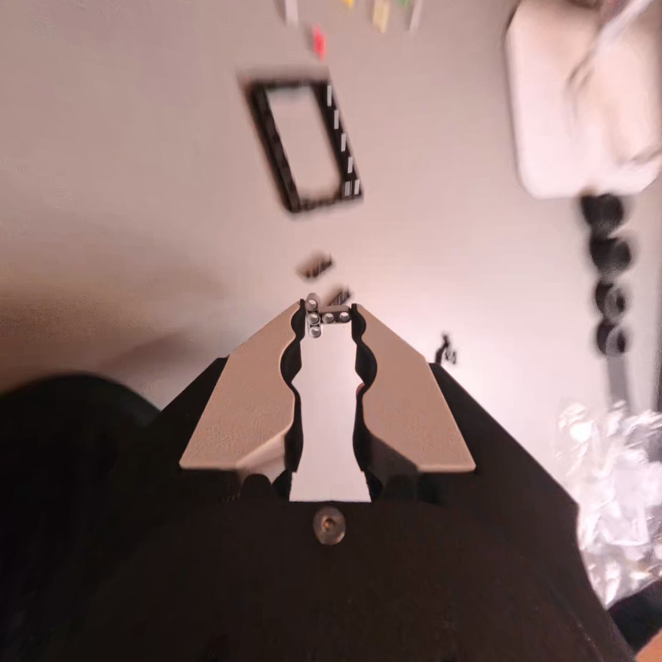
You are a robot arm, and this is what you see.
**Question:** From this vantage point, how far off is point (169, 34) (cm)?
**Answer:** 16.5 centimeters.

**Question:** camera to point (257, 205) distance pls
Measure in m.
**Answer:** 0.186 meters.

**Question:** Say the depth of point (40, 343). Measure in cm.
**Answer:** 15.0 centimeters.

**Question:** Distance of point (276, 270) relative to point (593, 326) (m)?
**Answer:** 0.354 meters.

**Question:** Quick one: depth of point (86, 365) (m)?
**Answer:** 0.158 meters.

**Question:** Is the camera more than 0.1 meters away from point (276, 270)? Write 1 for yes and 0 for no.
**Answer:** 1

